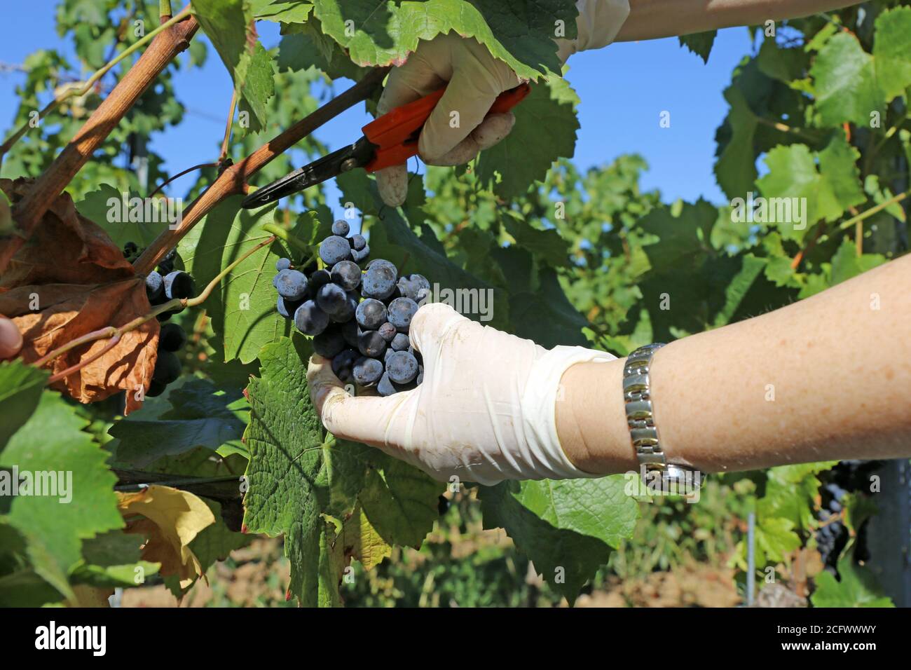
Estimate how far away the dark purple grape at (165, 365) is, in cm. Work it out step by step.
Opposite edges: (166, 350), (166, 384)
Physical size ≈ 1.9 cm
Size in pixels = 384 - 350 = 34 px
Focal length ≈ 770 px
Depth = focal length × physical size / size in pixels = 770 × 1.9 / 34 = 43.0 cm
